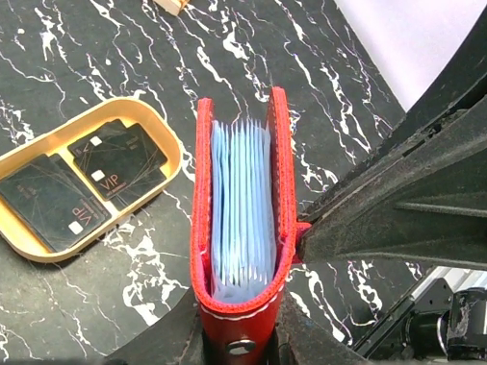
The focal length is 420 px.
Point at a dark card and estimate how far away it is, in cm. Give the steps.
Position in the image: (62, 216)
Edge pixels: (21, 167), (83, 237)
Span in the image = √((83 − 21)² + (237 − 167)²) = 94 px
Actual span ≈ 8.5 cm
Distance from the camera = focal length × actual span / span in the image = 420 × 8.5 / 94 = 38.0 cm
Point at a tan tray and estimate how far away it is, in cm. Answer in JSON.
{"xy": [127, 109], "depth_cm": 44.5}
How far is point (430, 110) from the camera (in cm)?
13.4
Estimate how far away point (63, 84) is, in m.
0.442
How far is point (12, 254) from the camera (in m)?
0.380
